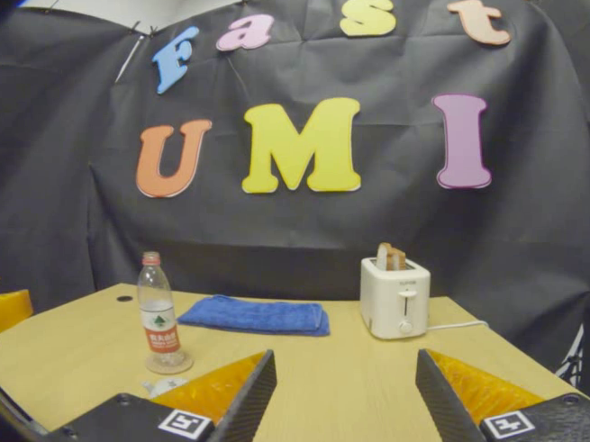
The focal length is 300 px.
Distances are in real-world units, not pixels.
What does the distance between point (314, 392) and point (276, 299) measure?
48.9 cm

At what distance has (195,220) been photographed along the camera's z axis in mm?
926

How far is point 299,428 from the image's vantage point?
29.0cm

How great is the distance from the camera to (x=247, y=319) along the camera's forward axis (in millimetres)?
664

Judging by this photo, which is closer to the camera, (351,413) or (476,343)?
(351,413)

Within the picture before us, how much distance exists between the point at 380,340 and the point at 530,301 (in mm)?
450

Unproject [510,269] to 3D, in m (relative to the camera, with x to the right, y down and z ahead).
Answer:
(0.569, 0.150, 0.610)

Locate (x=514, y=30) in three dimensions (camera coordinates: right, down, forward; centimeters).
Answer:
(68.3, -75.9, 54.6)

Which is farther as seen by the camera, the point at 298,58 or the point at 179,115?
the point at 179,115

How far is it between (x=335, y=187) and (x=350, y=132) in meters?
0.190

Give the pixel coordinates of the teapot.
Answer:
(158,385)

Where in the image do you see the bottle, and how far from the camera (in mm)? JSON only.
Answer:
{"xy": [157, 312], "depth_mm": 429}

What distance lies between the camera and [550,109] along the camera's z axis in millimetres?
521

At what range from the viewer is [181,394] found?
9.5 cm

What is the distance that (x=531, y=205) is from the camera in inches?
22.58

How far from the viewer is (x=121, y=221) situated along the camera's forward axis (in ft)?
3.289

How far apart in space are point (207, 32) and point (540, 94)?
137.0cm

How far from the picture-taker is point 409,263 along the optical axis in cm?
63.0

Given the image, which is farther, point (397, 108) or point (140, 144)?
point (140, 144)
